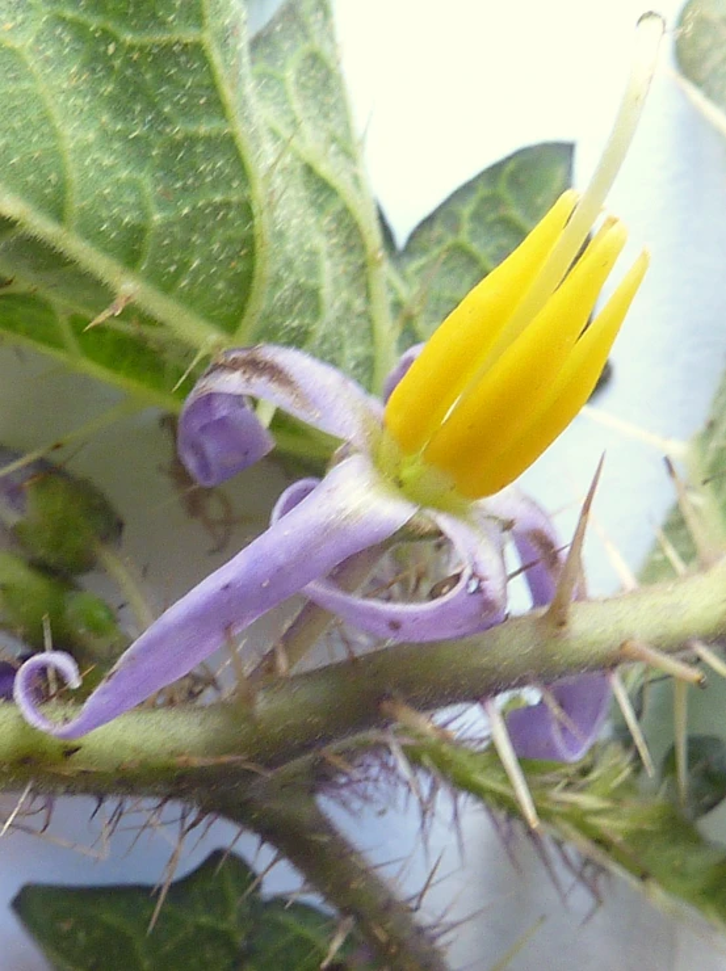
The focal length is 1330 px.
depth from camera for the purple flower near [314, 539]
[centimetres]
3.4 cm

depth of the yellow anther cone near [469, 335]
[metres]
0.036 m

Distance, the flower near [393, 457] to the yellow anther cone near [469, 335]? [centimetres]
0.4 cm

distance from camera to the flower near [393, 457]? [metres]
0.037 m

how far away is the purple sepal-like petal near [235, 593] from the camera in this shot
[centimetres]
3.3 cm

